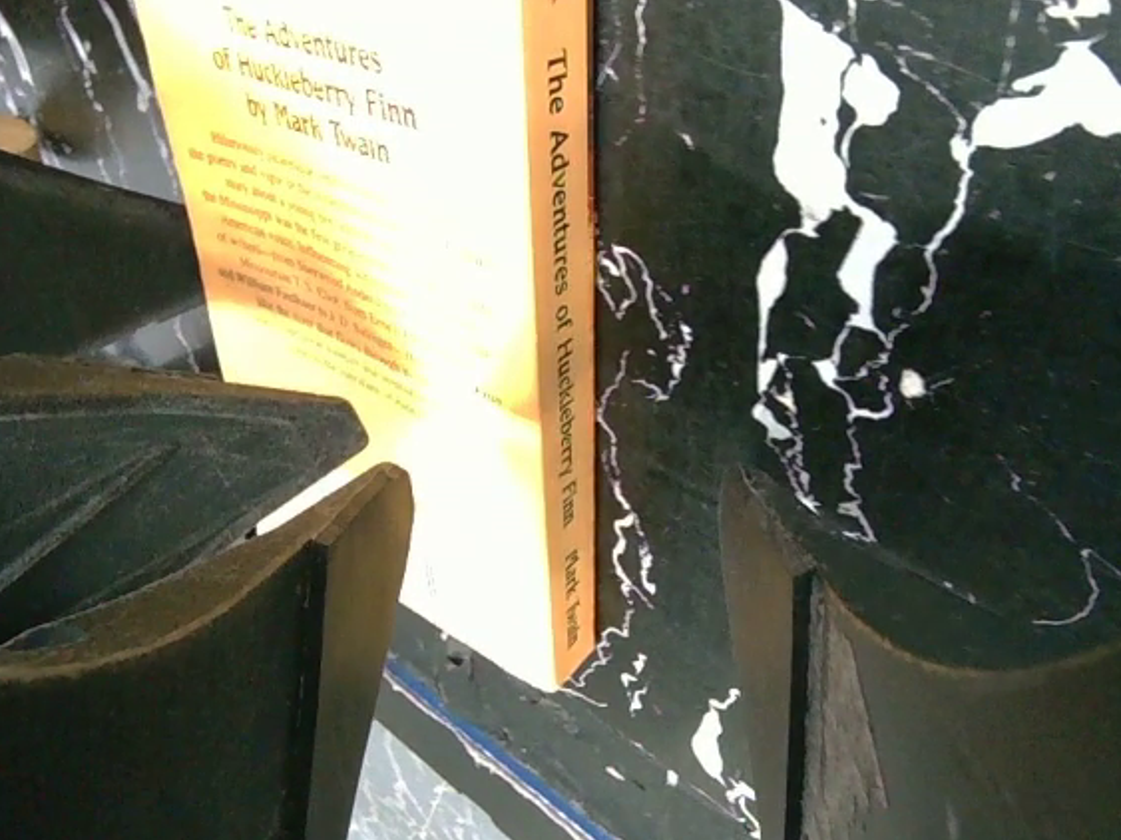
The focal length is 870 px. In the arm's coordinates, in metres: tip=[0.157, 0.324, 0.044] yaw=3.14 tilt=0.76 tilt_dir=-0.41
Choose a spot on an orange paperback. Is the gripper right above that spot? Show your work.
Orange paperback: pixel (365, 24)
Going straight down, the gripper lands at: (662, 409)
Offset right in the picture ≈ -0.048 m
Offset up in the picture ≈ 0.068 m
Picture right, in the arm's axes = (cos(yaw), sin(yaw)) = (cos(3.14), sin(3.14)) = (-1.000, 0.002)
Picture up, in the arm's axes = (-sin(yaw), cos(yaw)) = (-0.002, -1.000)
Move = offset right × picture right + offset up × picture up = -0.048 × (-1.000, 0.002) + 0.068 × (-0.002, -1.000) = (0.048, -0.068) m
Goal = tip + move = (0.157, 0.324) + (0.048, -0.068) = (0.205, 0.256) m
Length of the move = √(0.048² + (-0.068)²) = 0.083 m
Lined up (within 0.02 m)? 0.083 ≥ 0.02, so no
